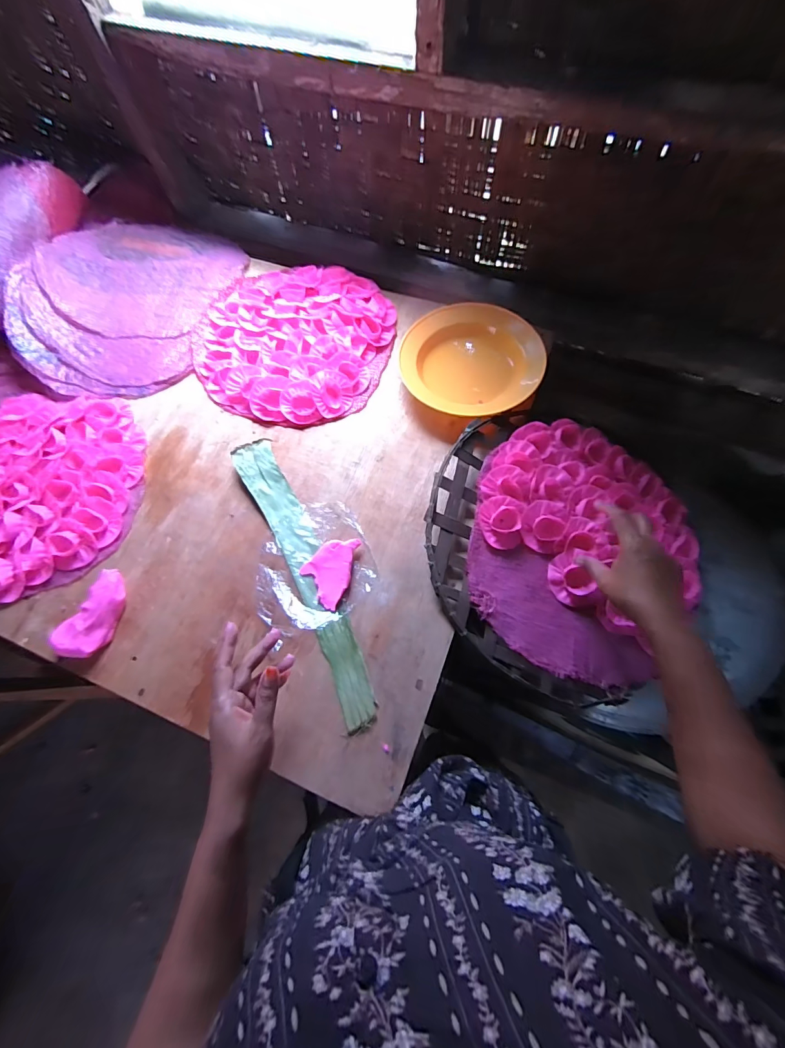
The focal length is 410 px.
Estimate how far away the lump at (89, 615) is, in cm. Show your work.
Endpoints: (121, 574), (56, 655)
Real size ≈ 13.1 cm
Apparent size = √((121 − 56)² + (655 − 574)²) = 104 px
Distance = focal length × real size / apparent size = 410 × 13.1 / 104 = 51.6 cm
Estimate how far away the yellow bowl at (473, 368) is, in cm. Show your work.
Endpoints: (398, 360), (547, 360)
Real size ≈ 23.1 cm
Apparent size = 547 − 398 = 149 px
Distance = focal length × real size / apparent size = 410 × 23.1 / 149 = 63.6 cm
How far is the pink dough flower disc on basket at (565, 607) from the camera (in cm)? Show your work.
Endpoints: (584, 427), (584, 682)
Real size ≈ 34.8 cm
Apparent size = 682 − 427 = 255 px
Distance = focal length × real size / apparent size = 410 × 34.8 / 255 = 56.0 cm
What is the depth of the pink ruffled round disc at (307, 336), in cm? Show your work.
Endpoints: (193, 344), (394, 344)
Real size ≈ 33.6 cm
Apparent size = 394 − 193 = 201 px
Distance = focal length × real size / apparent size = 410 × 33.6 / 201 = 68.5 cm
